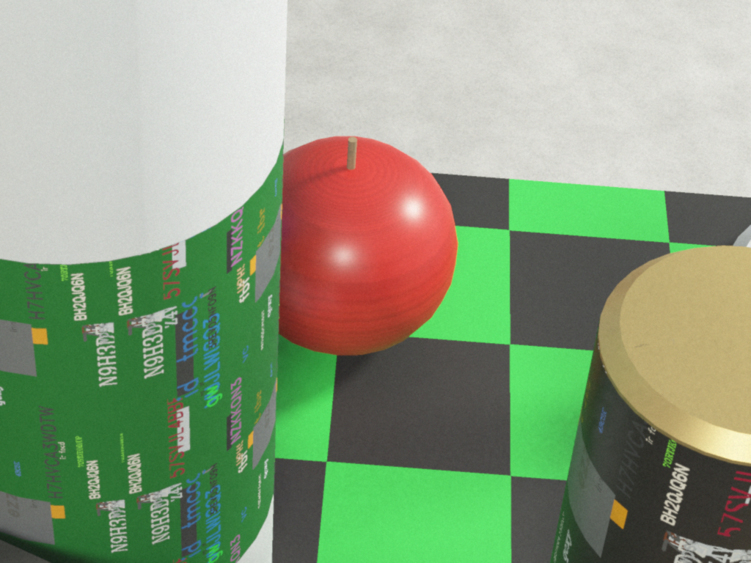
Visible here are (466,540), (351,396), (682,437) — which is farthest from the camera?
(351,396)

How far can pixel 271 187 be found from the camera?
14.46 inches

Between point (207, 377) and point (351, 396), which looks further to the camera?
point (351, 396)

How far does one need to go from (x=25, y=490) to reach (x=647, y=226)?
27.2 centimetres

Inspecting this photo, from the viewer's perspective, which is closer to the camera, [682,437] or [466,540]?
[682,437]

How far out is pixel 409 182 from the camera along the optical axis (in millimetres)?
513

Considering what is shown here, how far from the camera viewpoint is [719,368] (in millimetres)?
376

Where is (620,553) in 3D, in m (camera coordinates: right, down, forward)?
(0.055, 0.061, 0.399)

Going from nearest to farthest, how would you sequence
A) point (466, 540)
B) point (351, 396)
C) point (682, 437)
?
point (682, 437)
point (466, 540)
point (351, 396)

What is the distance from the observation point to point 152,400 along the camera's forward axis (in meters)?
0.373

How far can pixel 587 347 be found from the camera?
551 millimetres

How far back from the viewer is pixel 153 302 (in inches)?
13.91

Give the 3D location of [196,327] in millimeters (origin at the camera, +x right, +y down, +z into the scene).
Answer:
(-37, 9, 366)

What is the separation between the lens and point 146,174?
13.01 inches

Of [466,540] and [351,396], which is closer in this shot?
[466,540]

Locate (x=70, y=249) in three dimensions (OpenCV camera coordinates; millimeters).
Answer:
(-58, -6, 338)

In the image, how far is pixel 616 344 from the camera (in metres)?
0.381

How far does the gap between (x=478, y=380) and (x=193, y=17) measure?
0.806ft

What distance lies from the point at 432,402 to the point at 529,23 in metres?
1.413

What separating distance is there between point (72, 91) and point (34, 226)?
33 millimetres

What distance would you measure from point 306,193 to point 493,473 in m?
0.097

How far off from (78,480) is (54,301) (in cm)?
5.4

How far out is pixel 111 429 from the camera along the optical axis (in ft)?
1.228
